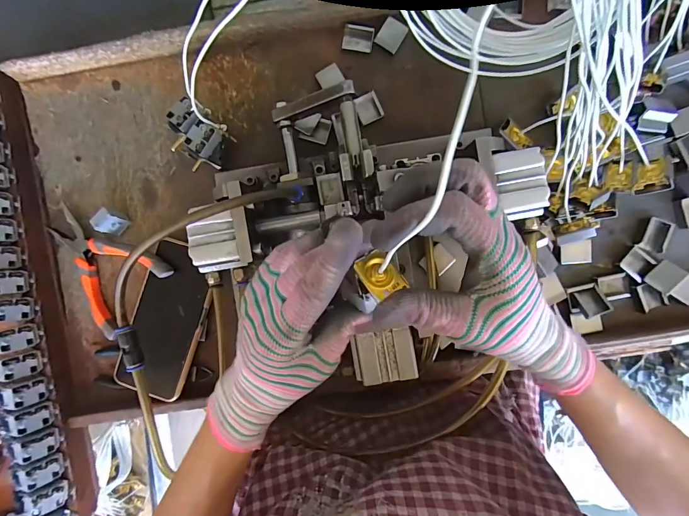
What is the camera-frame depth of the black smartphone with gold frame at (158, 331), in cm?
39.0
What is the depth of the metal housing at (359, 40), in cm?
38.5
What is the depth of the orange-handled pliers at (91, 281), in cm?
39.3
